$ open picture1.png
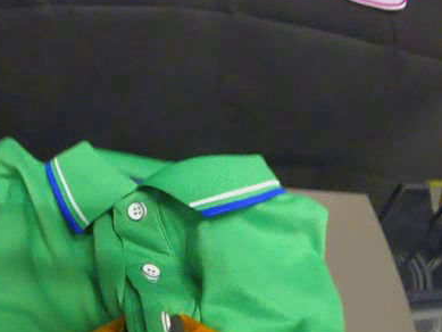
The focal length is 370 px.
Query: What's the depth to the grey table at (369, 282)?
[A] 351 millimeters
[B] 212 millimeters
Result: [B] 212 millimeters
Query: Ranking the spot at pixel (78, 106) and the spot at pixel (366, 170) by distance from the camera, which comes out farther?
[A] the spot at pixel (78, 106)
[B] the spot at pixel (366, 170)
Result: [B] the spot at pixel (366, 170)
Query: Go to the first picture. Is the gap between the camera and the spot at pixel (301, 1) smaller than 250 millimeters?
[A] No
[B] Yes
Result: [A] No
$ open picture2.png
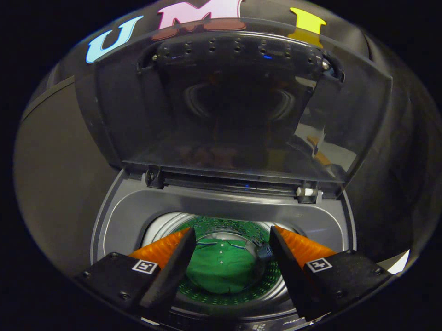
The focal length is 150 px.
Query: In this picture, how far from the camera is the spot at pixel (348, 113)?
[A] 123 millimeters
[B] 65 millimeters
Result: [A] 123 millimeters
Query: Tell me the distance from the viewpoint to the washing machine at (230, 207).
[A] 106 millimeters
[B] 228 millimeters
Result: [B] 228 millimeters
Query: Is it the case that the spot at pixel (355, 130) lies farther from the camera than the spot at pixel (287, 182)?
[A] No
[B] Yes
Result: [A] No
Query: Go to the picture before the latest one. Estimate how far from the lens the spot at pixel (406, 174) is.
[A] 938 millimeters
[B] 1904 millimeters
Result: [A] 938 millimeters
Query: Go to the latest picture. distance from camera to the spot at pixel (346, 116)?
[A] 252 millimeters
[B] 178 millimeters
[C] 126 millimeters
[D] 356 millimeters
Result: [C] 126 millimeters
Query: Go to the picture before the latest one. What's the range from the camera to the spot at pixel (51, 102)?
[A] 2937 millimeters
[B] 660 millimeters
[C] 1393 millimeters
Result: [B] 660 millimeters
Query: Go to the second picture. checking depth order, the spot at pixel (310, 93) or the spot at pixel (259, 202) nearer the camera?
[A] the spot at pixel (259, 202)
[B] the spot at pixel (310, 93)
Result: [B] the spot at pixel (310, 93)
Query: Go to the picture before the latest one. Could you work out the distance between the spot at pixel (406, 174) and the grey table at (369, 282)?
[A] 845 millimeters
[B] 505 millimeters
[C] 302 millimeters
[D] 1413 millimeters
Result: [A] 845 millimeters
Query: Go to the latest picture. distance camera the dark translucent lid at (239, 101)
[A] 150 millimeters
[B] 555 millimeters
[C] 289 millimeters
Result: [A] 150 millimeters
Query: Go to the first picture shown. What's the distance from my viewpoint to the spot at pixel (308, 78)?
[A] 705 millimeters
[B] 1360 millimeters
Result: [A] 705 millimeters
